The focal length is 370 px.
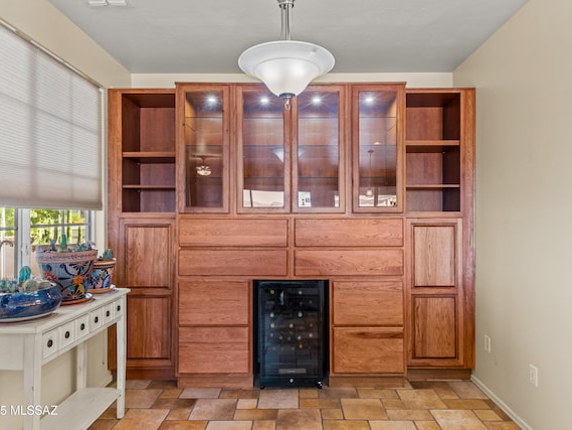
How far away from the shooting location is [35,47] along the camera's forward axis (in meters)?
2.18

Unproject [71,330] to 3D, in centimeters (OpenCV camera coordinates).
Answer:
(-112, 60, 195)

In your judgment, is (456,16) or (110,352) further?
(110,352)

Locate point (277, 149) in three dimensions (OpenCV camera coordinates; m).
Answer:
(-0.06, -0.52, 2.94)

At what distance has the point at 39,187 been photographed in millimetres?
2218

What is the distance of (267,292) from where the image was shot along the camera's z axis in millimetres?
2911

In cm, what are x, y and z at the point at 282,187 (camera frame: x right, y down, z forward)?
(-2, -21, 292)

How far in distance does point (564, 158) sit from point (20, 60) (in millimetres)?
3013

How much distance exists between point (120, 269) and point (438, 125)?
307 cm

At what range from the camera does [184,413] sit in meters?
2.56

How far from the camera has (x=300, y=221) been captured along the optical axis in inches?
114

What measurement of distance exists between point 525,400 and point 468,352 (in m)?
0.67

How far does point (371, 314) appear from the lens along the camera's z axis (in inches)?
113

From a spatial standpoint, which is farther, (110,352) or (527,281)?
(110,352)

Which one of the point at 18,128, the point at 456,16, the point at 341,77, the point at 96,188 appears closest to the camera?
the point at 18,128

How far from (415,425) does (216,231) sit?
1.92m

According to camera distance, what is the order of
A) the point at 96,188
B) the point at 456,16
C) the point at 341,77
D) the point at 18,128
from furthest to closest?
1. the point at 341,77
2. the point at 96,188
3. the point at 456,16
4. the point at 18,128

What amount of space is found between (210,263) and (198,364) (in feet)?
2.56

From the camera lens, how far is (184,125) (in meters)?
2.92

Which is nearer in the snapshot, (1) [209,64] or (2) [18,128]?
(2) [18,128]

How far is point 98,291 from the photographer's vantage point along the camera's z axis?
2.38 m

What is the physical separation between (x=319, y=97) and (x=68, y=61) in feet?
5.85

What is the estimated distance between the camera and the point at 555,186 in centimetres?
204
